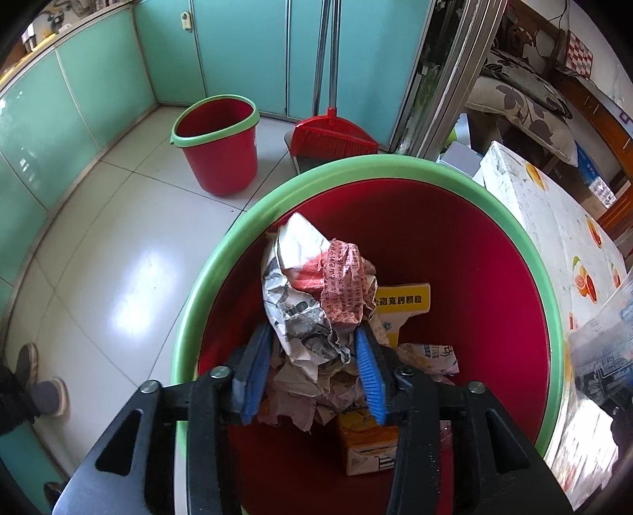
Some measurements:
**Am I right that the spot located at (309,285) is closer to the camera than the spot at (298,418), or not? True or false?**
true

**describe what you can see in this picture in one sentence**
a black gripper with blue pads is over a big red bin with a green rim that has crumpled foil, paper and small boxes in it, in a room with a tiled floor, teal cabinets, a smaller red bucket and a red dustpan or broom.

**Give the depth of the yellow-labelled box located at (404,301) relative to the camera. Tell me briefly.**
Roughly 219 mm from the viewpoint.

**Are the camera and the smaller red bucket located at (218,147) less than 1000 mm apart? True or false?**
true

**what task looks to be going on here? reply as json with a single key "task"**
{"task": "putting crumpled wrappers and other rubbish into a large red bin"}

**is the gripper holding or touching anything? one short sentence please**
it seems to have crumpled foil and paper between its fingers, though it's hard to tell if it's gripping it.

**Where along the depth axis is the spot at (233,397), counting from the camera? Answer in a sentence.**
The camera is 67 mm from the spot at (233,397).

